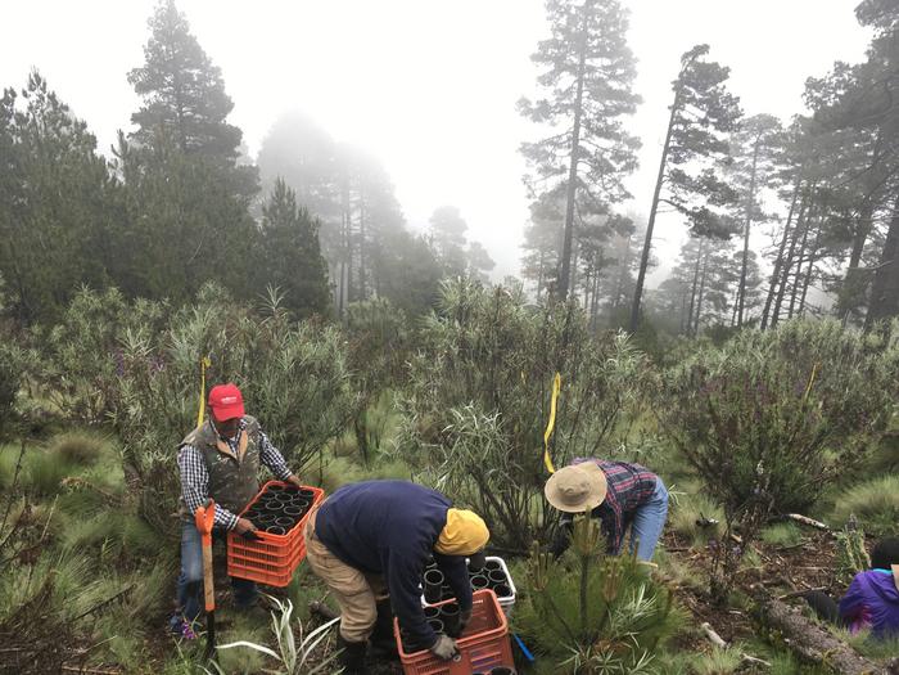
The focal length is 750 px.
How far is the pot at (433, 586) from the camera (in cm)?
407.0
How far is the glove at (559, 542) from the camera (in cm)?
490.0
